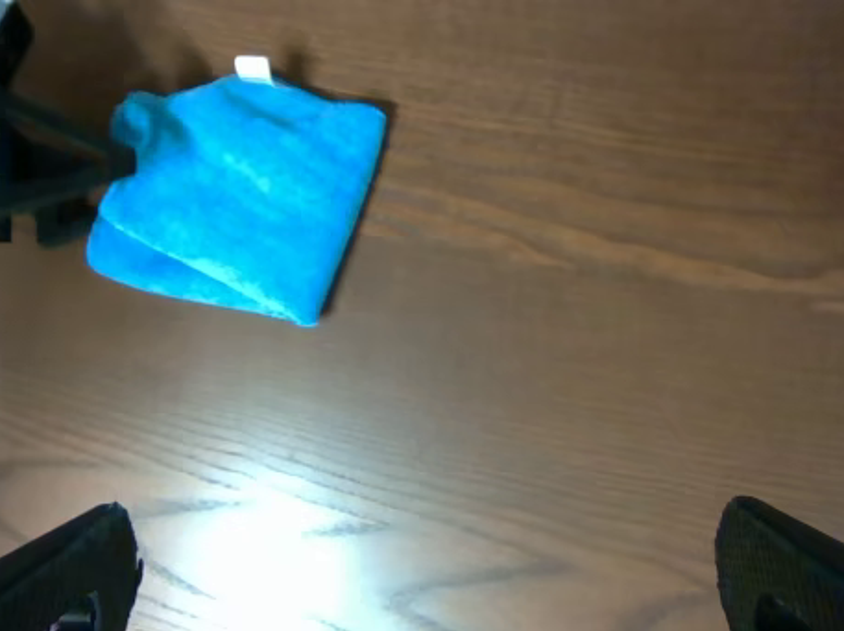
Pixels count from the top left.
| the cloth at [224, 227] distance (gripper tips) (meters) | 0.310 |
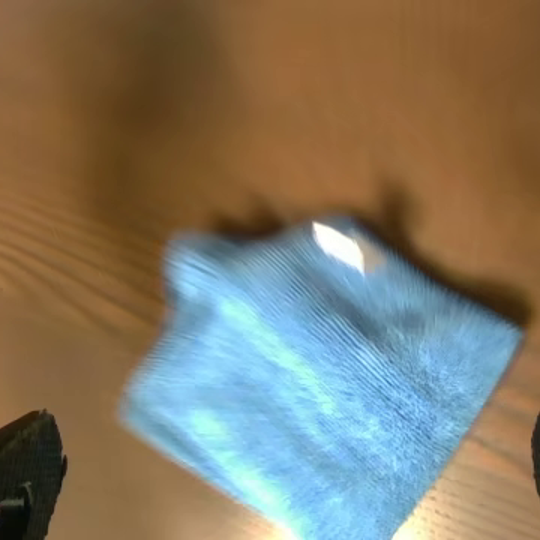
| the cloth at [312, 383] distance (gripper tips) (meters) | 0.122 |
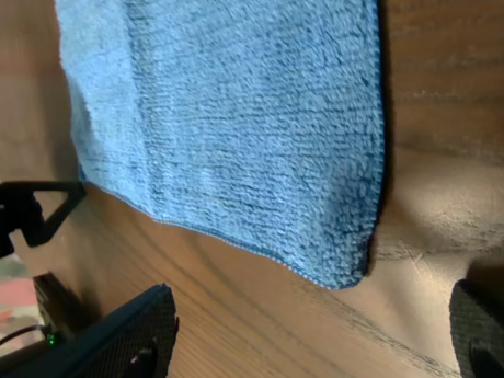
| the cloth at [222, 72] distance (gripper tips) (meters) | 0.104 |
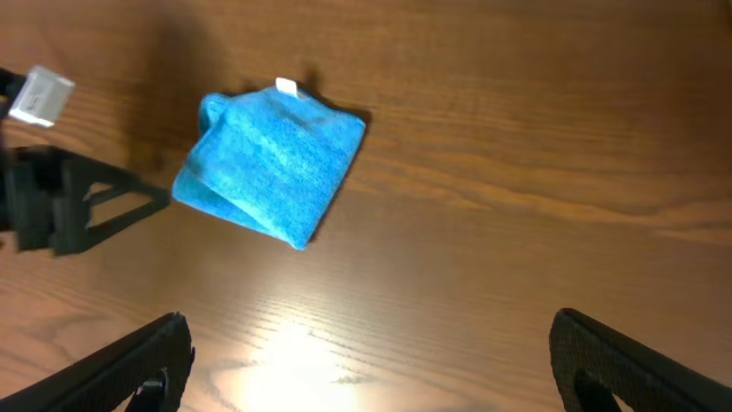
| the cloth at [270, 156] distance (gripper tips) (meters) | 0.283 |
